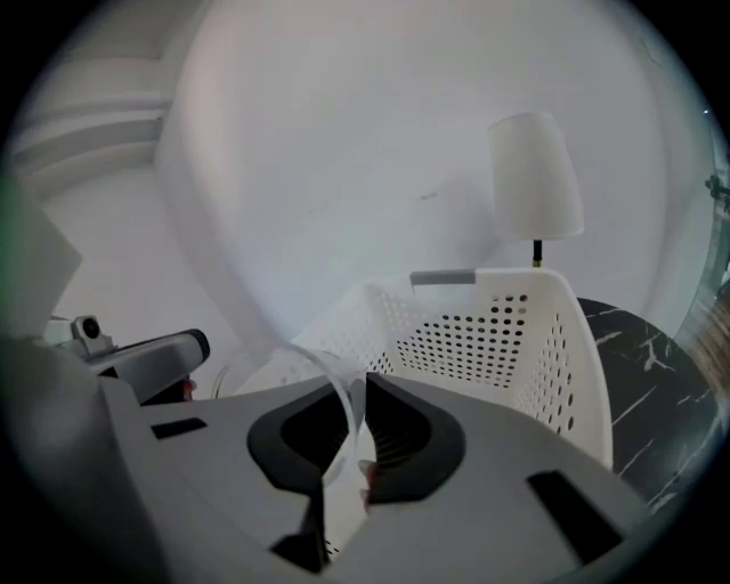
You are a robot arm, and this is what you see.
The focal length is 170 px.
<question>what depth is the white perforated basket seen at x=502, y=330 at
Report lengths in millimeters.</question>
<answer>166 mm</answer>
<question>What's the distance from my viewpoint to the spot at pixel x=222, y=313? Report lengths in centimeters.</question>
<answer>92 cm</answer>
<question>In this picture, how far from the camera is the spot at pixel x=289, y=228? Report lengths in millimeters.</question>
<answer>462 mm</answer>
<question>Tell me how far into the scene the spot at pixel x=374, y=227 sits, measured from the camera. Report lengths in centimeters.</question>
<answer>39 cm</answer>
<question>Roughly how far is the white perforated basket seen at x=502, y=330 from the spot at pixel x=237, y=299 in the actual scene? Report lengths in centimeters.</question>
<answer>101 cm</answer>
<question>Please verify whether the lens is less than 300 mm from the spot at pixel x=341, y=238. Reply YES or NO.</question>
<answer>NO</answer>
